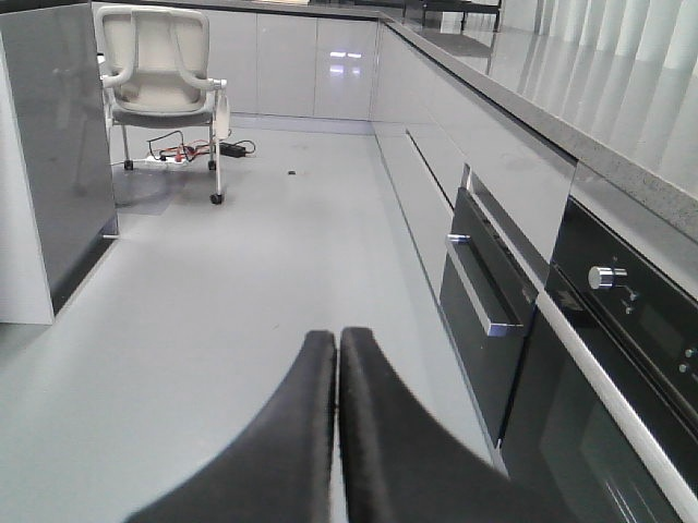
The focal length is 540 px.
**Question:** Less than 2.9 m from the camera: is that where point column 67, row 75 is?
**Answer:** Yes

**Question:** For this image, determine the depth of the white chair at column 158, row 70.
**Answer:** About 2.29 m from the camera.

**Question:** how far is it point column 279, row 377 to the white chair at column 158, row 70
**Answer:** roughly 1.47 m

